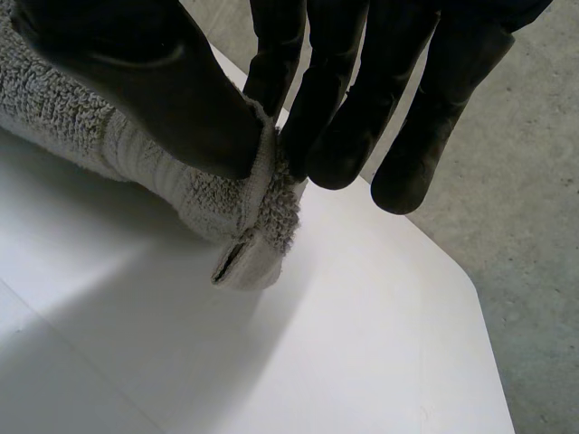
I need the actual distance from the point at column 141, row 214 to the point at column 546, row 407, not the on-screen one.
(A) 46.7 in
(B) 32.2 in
B
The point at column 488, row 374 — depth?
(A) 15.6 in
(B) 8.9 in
A
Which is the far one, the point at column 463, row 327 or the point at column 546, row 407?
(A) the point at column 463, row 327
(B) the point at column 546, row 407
B
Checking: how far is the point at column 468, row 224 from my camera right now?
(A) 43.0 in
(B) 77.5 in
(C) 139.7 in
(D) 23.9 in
D
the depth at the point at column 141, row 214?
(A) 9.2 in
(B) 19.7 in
A
